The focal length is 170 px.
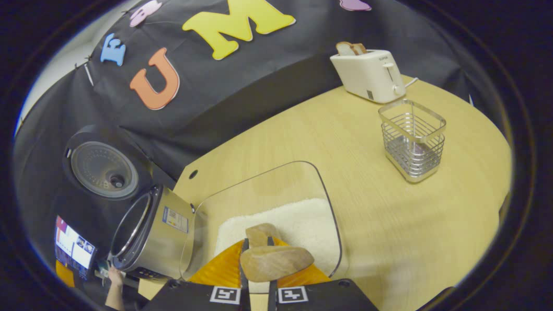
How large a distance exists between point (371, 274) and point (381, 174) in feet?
0.646

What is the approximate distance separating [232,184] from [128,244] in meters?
0.334

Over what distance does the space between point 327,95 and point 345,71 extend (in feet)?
0.611

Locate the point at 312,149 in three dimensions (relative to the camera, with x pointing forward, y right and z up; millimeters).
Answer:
(427, 91, 19)

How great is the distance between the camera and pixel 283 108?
0.689 m

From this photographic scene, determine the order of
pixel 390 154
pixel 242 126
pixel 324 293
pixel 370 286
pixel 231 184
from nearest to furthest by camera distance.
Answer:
pixel 324 293
pixel 370 286
pixel 390 154
pixel 231 184
pixel 242 126

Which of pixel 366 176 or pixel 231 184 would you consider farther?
pixel 231 184

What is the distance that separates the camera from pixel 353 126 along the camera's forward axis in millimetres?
426

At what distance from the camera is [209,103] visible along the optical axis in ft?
2.141

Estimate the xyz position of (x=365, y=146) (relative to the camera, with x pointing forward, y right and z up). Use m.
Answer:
(0.349, 0.197, 0.030)

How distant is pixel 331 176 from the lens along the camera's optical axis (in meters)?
0.328

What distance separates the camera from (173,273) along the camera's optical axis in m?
0.201

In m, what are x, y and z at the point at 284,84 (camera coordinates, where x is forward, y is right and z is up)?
(0.618, 0.038, 0.312)

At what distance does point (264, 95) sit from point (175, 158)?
0.553 metres

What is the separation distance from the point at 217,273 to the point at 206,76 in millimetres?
715

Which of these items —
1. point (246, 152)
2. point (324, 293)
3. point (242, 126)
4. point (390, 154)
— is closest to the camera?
point (324, 293)

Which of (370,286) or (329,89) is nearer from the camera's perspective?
(370,286)

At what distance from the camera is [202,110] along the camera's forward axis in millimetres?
666

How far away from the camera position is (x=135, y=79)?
52.9 cm

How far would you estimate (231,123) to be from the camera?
28.21 inches

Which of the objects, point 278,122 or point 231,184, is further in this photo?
point 278,122

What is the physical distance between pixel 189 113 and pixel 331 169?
63.1cm

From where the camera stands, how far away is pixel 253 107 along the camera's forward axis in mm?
679
